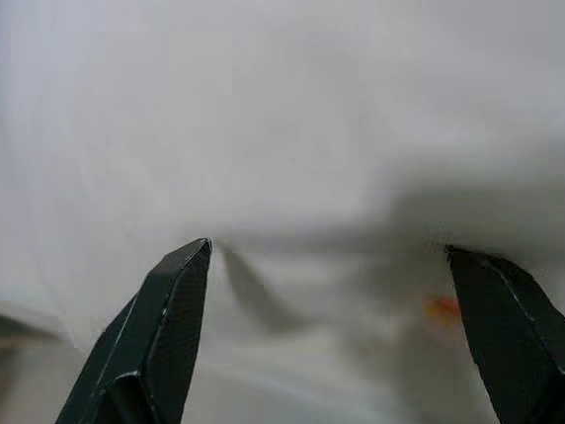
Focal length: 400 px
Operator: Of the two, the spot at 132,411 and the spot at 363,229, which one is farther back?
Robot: The spot at 363,229
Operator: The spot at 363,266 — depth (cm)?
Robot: 10.8 centimetres
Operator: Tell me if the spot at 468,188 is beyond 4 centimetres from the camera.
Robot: Yes
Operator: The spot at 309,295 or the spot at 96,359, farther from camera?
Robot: The spot at 309,295
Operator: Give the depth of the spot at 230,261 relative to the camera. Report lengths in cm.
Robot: 12.5 centimetres
